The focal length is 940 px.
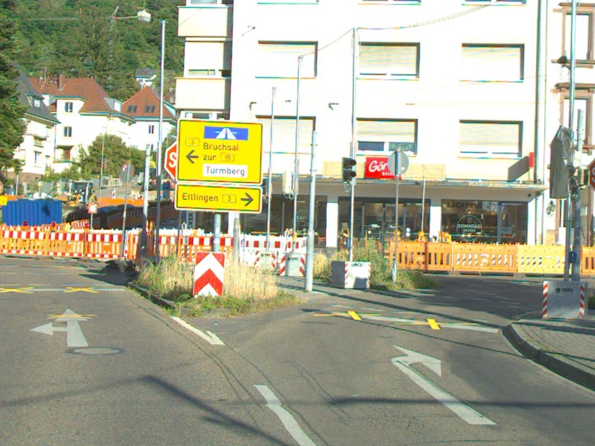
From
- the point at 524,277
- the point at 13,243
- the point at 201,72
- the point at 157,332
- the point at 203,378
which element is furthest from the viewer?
the point at 201,72

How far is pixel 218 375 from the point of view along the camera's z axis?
976cm

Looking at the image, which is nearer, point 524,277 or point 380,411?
point 380,411

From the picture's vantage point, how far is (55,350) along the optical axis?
38.1 ft

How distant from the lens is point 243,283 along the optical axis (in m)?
17.8

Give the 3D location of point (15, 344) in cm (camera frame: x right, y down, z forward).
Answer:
(-360, 147, 1213)

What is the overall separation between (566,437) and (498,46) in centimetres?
3248

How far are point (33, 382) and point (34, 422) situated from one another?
1809 millimetres

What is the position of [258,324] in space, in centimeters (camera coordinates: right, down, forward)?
(-61, 153, 1500)

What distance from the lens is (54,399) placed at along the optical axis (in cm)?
854

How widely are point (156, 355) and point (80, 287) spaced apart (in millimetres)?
11159

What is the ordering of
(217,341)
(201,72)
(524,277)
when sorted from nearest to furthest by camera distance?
(217,341) < (524,277) < (201,72)

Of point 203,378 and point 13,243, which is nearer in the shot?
point 203,378

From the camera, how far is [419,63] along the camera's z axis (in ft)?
127

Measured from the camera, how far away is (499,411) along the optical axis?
8297 millimetres

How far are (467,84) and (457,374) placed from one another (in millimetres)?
29108

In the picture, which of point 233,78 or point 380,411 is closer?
point 380,411

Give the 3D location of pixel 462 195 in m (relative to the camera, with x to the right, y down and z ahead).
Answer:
(6.69, -1.09, 38.13)

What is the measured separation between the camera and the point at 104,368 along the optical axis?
399 inches

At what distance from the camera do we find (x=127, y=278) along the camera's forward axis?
2490cm

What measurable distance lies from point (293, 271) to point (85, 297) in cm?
851

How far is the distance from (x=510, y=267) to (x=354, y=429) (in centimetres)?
2563

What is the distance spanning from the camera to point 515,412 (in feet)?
27.0
